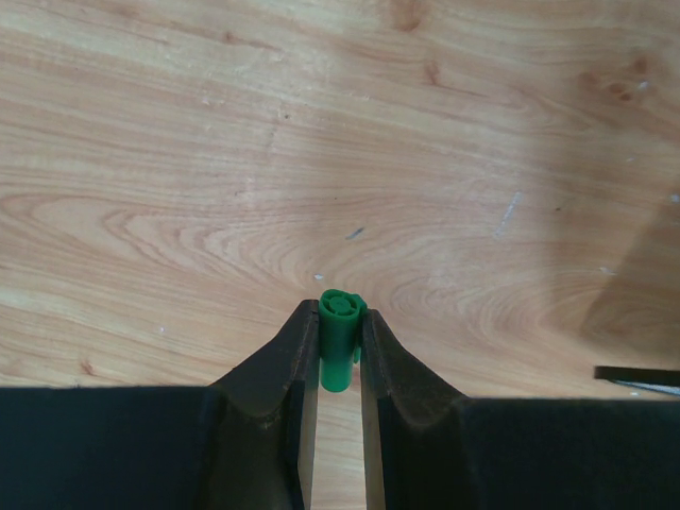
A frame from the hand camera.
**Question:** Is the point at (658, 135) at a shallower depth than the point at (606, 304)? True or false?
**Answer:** True.

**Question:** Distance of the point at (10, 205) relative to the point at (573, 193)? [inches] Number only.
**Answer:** 9

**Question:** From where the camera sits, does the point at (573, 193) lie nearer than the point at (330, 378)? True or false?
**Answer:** False.

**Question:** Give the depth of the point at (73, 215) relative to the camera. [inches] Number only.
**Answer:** 8

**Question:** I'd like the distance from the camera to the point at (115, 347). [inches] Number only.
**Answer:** 9

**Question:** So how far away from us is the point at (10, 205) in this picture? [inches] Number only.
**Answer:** 8

